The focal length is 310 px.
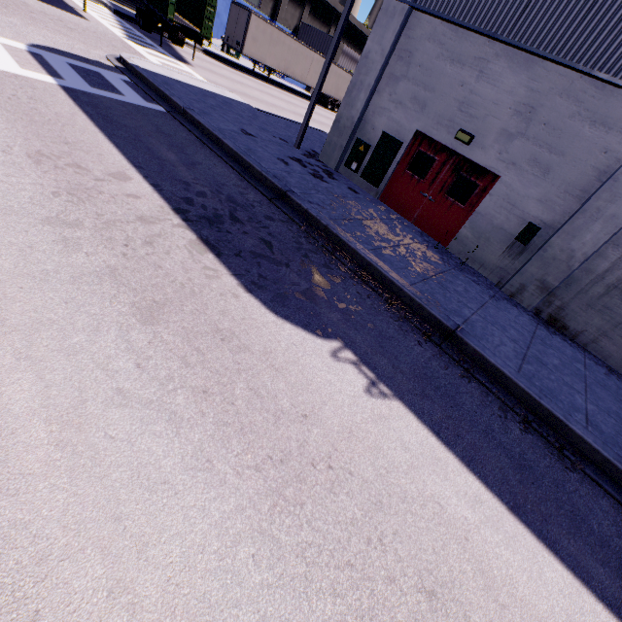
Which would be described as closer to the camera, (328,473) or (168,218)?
(328,473)

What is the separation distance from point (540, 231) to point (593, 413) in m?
4.94

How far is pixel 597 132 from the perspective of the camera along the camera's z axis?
7.28m

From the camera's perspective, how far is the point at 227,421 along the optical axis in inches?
115

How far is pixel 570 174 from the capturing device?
773 cm

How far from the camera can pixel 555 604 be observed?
9.59 feet

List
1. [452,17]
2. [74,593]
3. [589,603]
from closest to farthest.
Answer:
[74,593], [589,603], [452,17]

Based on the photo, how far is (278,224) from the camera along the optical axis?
21.9 feet

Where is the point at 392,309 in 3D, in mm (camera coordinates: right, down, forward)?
(1553, -28, 5953)

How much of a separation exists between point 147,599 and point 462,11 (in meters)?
12.8

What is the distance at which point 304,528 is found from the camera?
2.52m

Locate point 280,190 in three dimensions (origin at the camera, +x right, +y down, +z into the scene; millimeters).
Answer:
(-760, -2979, 7719)

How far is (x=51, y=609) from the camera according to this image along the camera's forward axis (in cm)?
170

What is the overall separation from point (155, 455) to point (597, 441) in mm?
6285

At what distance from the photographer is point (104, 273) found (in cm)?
364

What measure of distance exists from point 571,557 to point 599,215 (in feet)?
24.7

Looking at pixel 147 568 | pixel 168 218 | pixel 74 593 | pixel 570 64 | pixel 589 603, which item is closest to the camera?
pixel 74 593

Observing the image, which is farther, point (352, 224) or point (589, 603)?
point (352, 224)

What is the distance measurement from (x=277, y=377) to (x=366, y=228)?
18.7 ft

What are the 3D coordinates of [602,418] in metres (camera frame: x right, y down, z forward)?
(5.26, 1.94, 5.62)

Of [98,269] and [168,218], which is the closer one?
[98,269]

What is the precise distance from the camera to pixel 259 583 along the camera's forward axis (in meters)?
2.15

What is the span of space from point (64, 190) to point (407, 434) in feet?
19.0
